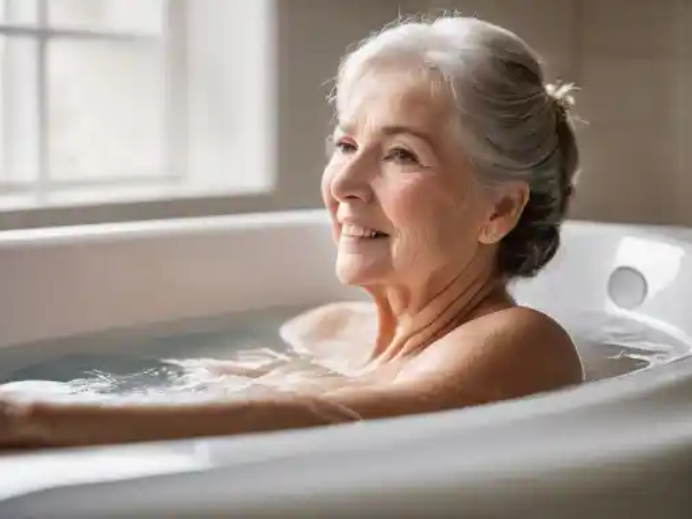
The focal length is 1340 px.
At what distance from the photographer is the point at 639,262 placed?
197 centimetres

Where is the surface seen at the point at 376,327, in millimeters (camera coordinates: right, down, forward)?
(39, 87, 1715)

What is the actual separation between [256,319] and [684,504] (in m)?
1.30

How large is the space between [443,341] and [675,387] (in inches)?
16.6

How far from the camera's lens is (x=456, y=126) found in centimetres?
136

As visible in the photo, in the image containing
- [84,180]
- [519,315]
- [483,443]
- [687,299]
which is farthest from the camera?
[84,180]

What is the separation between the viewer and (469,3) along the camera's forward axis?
2851 millimetres

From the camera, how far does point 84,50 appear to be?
2.54 meters

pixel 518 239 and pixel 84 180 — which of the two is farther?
pixel 84 180

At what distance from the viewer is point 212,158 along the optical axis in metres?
2.68

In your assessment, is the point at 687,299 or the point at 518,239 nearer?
the point at 518,239

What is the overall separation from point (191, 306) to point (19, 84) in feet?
2.14

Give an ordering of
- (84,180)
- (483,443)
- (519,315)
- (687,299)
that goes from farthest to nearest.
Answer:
1. (84,180)
2. (687,299)
3. (519,315)
4. (483,443)

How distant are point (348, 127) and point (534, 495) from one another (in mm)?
791

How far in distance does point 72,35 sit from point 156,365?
99 centimetres

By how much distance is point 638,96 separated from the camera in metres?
2.91

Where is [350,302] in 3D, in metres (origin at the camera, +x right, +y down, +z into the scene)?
(0.01, 0.07, 2.07)

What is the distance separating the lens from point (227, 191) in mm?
2572

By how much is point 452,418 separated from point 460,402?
0.98ft

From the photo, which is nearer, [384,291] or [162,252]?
[384,291]

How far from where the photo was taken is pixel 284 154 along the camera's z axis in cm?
262

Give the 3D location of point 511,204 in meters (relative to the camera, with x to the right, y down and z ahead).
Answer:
(0.17, -0.06, 1.40)

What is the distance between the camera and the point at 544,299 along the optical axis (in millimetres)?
2059
